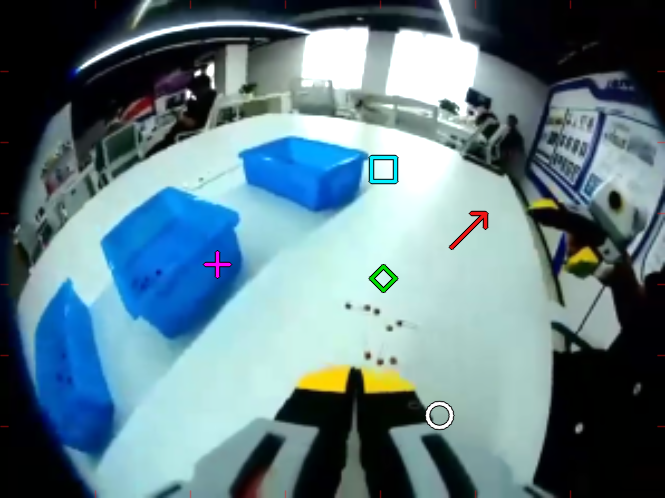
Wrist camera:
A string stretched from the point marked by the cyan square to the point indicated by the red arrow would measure 21.1 cm.
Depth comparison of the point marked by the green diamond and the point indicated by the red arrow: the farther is the point indicated by the red arrow.
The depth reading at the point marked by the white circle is 12.4 cm.
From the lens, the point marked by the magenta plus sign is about 16.1 cm away.
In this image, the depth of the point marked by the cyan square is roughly 38.6 cm.
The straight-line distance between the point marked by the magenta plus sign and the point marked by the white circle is 21.2 cm.
